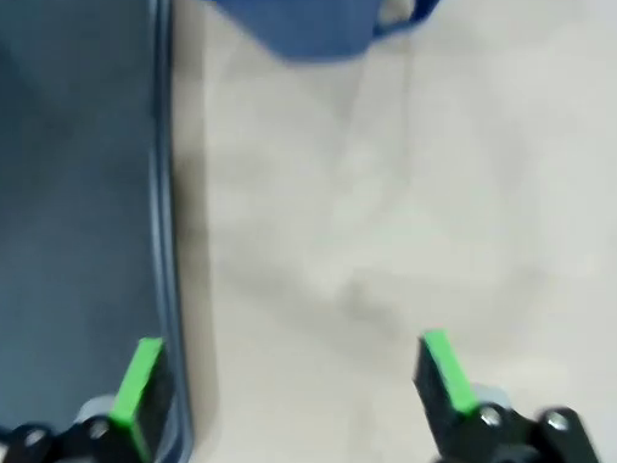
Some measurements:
what depth is point (41, 189) at
[A] 228 mm
[B] 121 mm
[A] 228 mm
In this picture, how far from the camera is point (273, 88)?
[A] 207 mm
[B] 551 mm
[C] 899 mm
[D] 337 mm
[A] 207 mm
From the camera, how far is point (402, 196)?
[A] 309 mm
[B] 134 mm
[C] 203 mm
[D] 88 mm
[C] 203 mm
